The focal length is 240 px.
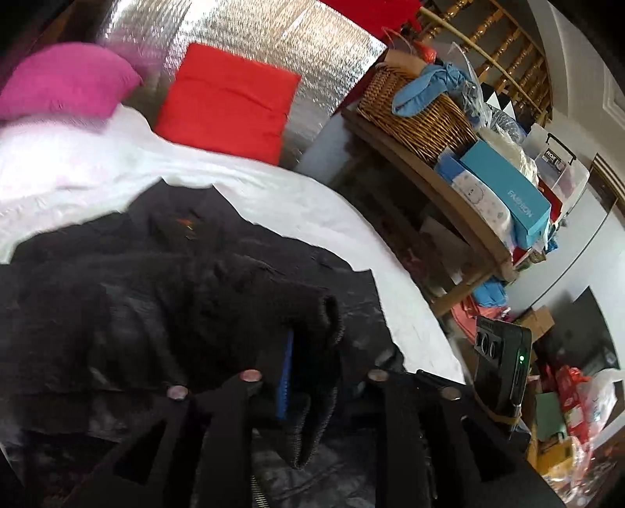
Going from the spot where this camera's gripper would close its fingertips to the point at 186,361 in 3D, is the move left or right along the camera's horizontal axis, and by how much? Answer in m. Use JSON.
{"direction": "left", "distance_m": 0.096}

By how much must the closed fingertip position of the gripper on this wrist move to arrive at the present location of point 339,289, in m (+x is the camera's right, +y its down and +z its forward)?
(0.039, -0.006, 0.204)

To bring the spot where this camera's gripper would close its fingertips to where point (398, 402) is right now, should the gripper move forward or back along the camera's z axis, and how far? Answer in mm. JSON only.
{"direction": "back", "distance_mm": 68}

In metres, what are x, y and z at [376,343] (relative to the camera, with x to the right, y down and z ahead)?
(0.079, 0.091, 0.274)

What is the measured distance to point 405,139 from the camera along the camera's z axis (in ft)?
1.903

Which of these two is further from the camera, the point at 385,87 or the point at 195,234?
the point at 385,87

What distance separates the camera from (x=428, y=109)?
0.494 m

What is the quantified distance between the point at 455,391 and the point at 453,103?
709 mm

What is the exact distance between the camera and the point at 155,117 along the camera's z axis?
438 millimetres

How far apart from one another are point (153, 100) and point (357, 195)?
0.945 meters

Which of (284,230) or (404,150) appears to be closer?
(284,230)

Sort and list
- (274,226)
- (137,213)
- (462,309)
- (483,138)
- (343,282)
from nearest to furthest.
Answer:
(137,213), (343,282), (274,226), (483,138), (462,309)

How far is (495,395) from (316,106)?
951 mm

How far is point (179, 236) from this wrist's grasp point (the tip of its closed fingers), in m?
0.217

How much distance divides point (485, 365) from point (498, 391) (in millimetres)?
21

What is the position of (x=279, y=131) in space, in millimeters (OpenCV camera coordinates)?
(-98, -422, 647)

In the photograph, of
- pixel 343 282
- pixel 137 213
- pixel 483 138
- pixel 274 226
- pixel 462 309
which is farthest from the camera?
pixel 462 309

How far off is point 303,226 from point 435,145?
47.1cm

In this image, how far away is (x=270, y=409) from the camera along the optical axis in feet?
0.213

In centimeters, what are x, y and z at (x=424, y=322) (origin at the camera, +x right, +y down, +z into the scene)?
(26.2, 12.6, 50.6)

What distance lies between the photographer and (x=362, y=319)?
11.74 inches

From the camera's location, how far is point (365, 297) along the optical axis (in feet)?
1.123

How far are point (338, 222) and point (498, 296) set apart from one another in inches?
43.29

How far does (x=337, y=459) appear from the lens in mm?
179

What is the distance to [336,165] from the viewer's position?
1041 mm

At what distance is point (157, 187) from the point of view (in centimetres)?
28.7

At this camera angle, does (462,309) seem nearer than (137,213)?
No
